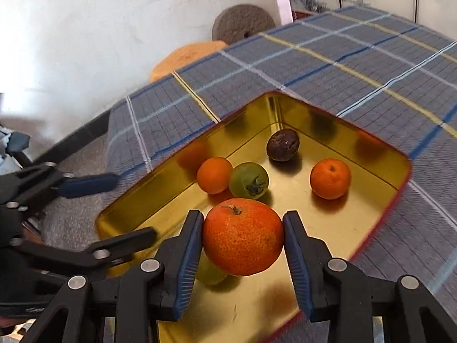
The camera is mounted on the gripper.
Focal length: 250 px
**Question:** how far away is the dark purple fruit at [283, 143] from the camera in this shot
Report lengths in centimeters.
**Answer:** 24.9

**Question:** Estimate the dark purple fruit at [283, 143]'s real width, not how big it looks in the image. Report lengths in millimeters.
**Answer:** 34

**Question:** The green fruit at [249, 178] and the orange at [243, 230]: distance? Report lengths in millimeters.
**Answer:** 118

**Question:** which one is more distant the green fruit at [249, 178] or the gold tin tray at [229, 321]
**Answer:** green fruit

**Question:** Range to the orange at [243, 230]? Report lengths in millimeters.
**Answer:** 105

